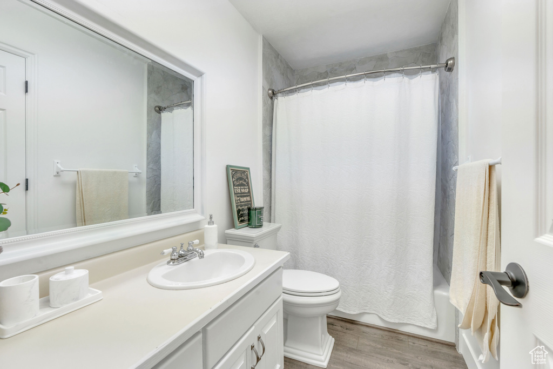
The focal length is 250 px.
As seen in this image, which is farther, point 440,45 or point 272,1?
point 440,45

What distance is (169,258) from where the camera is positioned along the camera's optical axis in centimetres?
117

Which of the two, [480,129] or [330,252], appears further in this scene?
[330,252]

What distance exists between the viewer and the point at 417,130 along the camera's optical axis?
1.82 m

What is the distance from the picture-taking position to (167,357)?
0.61 meters

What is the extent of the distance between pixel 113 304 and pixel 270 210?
162 centimetres

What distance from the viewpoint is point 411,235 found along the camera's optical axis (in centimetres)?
183

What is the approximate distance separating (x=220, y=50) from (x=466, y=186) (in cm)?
163

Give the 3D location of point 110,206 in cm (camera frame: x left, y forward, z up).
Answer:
(67, 100, -9)

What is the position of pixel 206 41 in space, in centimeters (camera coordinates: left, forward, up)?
(42, 150, 87)

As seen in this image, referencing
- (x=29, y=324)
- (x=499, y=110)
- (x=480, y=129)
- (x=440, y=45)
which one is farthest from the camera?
(x=440, y=45)

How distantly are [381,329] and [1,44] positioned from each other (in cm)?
252

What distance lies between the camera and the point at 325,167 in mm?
2092

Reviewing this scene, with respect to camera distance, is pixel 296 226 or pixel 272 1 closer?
pixel 272 1

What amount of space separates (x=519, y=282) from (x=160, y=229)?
1237 millimetres

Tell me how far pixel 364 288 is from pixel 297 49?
2.21 metres

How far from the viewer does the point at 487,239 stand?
1.05 metres

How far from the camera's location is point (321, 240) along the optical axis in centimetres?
210

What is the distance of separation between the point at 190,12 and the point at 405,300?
2375mm

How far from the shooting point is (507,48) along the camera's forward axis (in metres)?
0.52

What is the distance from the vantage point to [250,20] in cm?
194

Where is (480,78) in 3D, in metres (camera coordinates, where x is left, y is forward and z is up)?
(-1.04, 1.27, 0.55)

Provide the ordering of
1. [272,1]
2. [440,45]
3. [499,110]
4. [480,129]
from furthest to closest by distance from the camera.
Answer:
[440,45] → [272,1] → [480,129] → [499,110]
